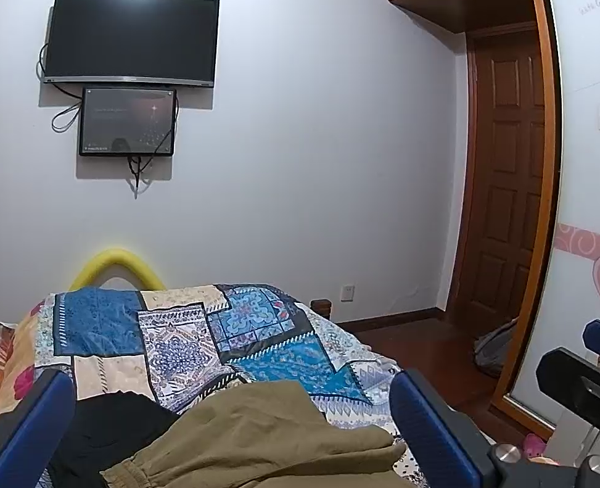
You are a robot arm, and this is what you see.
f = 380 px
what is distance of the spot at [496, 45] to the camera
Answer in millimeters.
Roughly 2021 millimeters.
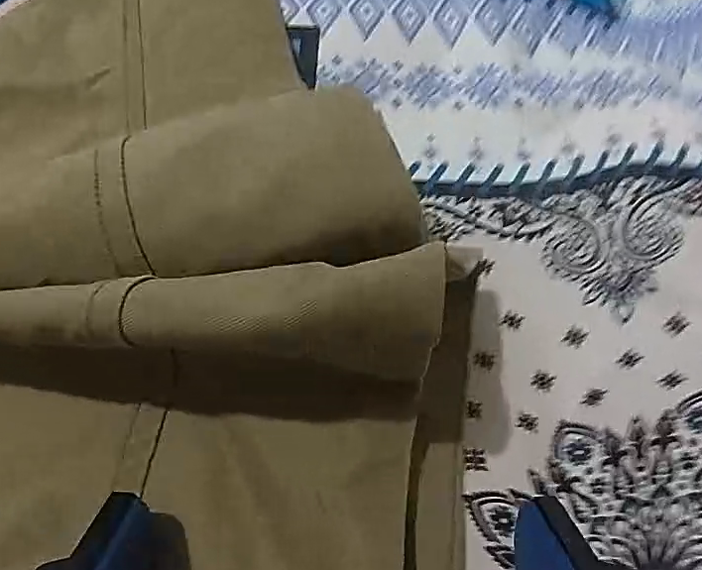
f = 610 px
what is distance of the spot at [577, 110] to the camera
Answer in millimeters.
Roughly 219 millimeters.
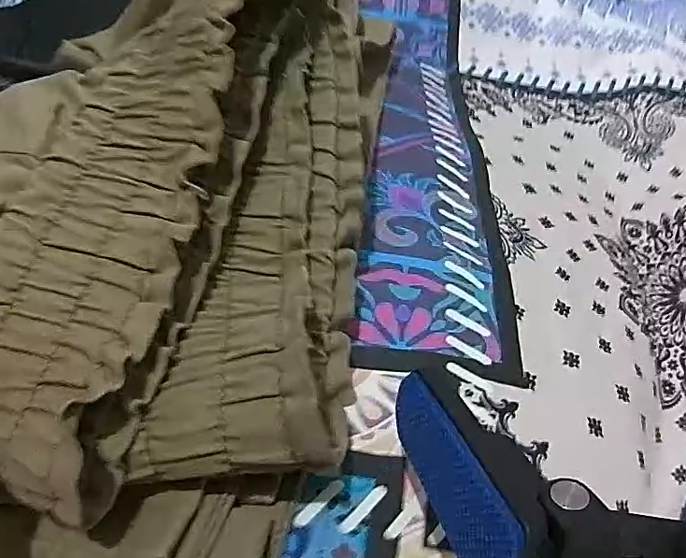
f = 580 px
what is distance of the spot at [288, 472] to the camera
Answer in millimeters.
Roughly 116 millimeters.
